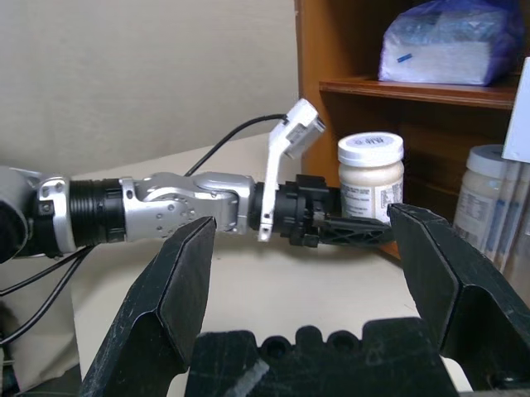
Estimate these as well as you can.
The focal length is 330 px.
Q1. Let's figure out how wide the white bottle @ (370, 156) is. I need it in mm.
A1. 53 mm.

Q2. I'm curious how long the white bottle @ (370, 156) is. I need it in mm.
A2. 79 mm.

